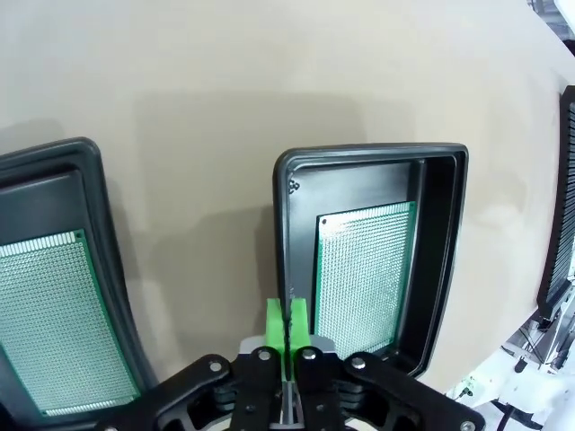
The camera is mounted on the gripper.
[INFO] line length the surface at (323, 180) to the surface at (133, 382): 6.8 in
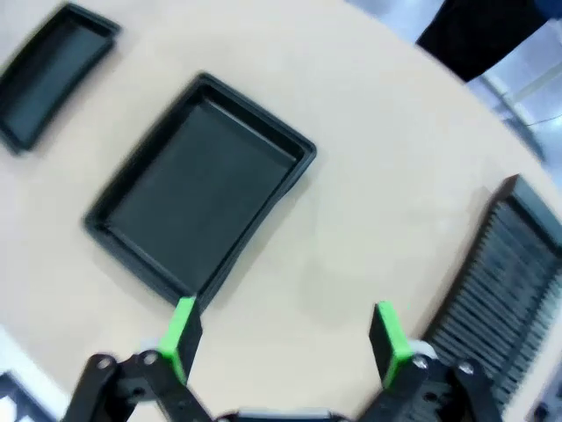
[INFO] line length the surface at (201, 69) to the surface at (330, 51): 5.8 in
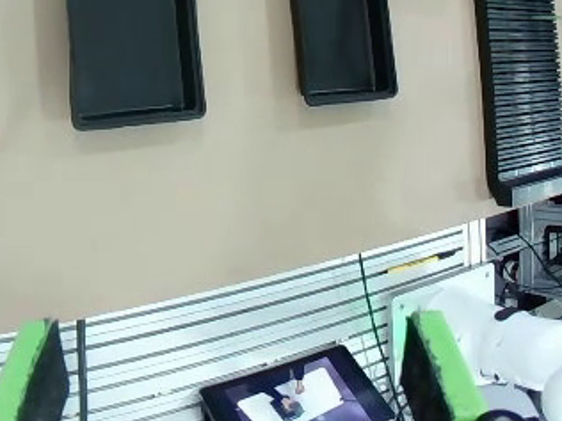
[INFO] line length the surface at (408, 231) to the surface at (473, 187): 5.5 in
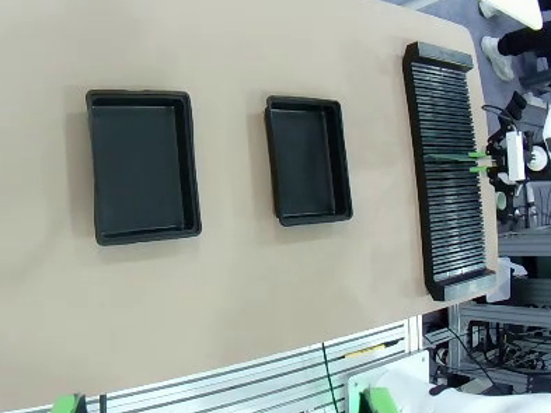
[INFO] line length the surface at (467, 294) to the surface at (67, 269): 28.6 in
